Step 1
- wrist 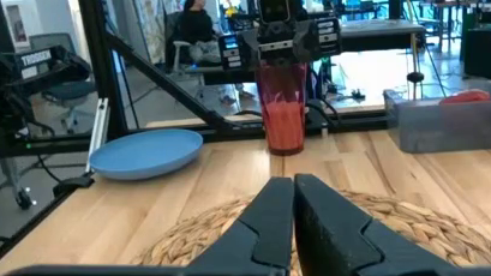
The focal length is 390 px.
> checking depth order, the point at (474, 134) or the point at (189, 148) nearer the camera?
Going with the point at (474, 134).
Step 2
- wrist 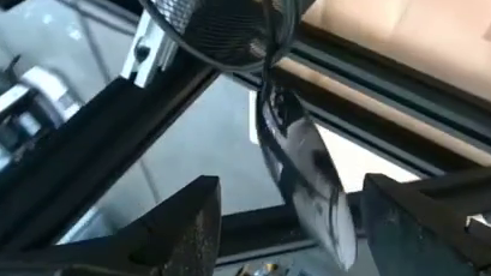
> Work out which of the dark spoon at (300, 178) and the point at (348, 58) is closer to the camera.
The dark spoon at (300, 178) is nearer the lens.
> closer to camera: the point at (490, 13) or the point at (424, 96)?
The point at (490, 13) is in front.
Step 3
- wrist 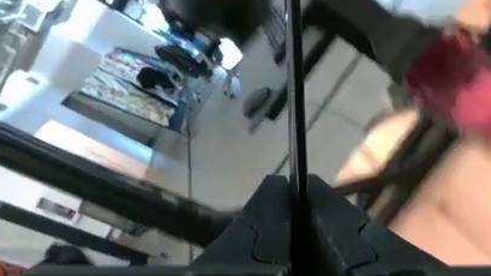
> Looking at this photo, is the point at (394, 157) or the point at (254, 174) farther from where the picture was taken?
The point at (254, 174) is the farther one.
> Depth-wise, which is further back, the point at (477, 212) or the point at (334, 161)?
The farther one is the point at (334, 161).
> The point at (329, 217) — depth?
About 7.8 cm from the camera.
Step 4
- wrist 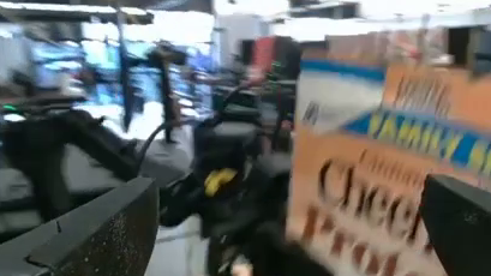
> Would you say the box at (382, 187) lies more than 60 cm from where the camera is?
no
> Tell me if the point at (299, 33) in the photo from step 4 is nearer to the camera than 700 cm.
yes
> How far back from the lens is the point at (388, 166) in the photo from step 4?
Somewhere near 27.5 cm.
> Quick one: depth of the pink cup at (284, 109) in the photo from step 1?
The depth is 65.0 cm.
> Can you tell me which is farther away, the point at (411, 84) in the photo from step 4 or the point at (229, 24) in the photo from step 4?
I'd go with the point at (229, 24) in the photo from step 4.
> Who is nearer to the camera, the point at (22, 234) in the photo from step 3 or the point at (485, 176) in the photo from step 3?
It looks like the point at (485, 176) in the photo from step 3 is nearer.
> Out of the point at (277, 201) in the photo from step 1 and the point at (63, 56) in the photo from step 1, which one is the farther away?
The point at (63, 56) in the photo from step 1 sits farther back.
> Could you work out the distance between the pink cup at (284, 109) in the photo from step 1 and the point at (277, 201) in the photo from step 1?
Looks like 57.0 cm.
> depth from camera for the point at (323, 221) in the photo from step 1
Close to 7.7 cm.
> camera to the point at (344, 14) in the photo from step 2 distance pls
That's 24.1 cm.
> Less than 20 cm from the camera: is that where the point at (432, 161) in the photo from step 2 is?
no
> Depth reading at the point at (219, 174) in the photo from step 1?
The point at (219, 174) in the photo from step 1 sits about 63.4 cm away.
